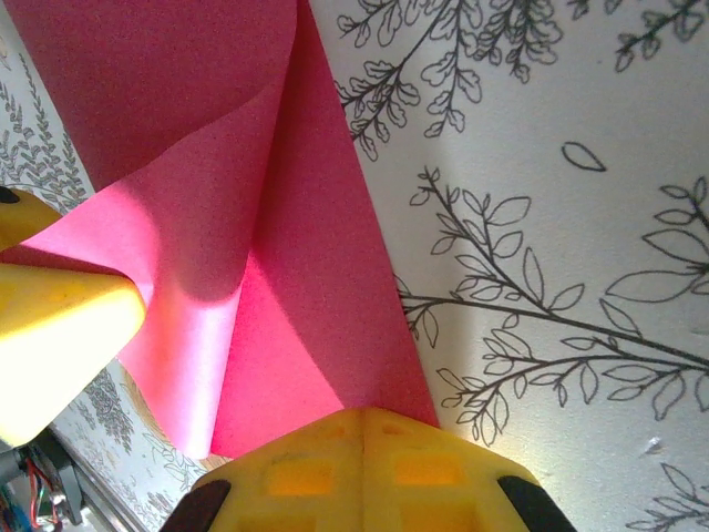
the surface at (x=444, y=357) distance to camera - 0.076 meters
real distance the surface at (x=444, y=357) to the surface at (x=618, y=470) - 0.030 meters
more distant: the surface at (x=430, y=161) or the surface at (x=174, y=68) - the surface at (x=174, y=68)
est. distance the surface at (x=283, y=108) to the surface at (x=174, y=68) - 0.034 meters
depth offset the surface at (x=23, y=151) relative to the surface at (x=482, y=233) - 0.108 meters
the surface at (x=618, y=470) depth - 0.063 meters
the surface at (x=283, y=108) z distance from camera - 0.078 meters
